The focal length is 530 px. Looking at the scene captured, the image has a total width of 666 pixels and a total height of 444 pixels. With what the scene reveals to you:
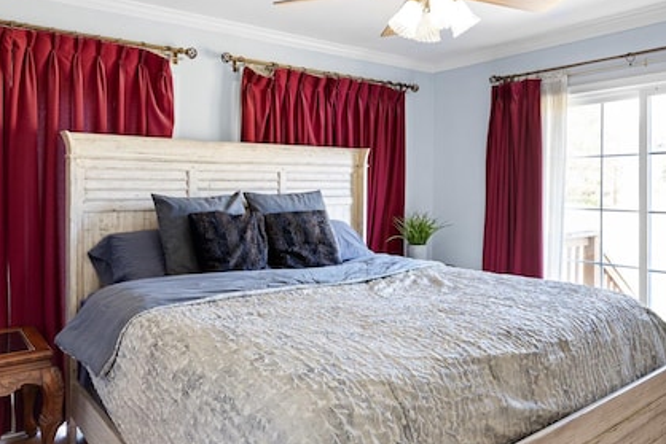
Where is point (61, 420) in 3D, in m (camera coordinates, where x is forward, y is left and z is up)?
(2.47, 1.26, -0.91)

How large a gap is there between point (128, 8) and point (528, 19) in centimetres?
255

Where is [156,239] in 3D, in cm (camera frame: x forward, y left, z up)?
(285, 95, -9)

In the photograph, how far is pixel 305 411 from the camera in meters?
1.24

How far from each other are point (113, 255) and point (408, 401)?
1930 mm

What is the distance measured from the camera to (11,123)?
2.71 meters

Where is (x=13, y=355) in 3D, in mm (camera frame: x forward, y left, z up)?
(2319, 1403, -583)

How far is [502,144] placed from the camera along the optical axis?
4078 mm

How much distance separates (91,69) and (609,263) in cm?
358

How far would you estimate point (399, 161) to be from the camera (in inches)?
176

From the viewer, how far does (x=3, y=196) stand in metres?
2.72

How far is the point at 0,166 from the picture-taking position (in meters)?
2.69

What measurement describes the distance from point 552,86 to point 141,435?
3.43 metres

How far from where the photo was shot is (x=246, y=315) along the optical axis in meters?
1.93

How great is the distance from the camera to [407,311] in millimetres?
2065

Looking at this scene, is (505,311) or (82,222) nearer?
(505,311)

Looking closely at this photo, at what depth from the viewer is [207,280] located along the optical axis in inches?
96.0

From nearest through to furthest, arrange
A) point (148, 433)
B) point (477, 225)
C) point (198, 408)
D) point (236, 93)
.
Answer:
point (198, 408), point (148, 433), point (236, 93), point (477, 225)

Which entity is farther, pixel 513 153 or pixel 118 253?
pixel 513 153

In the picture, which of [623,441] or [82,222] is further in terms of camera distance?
[82,222]

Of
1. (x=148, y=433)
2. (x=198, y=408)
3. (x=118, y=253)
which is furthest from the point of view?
(x=118, y=253)

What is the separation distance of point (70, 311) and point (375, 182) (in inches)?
96.7

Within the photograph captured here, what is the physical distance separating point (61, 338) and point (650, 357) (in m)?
2.54
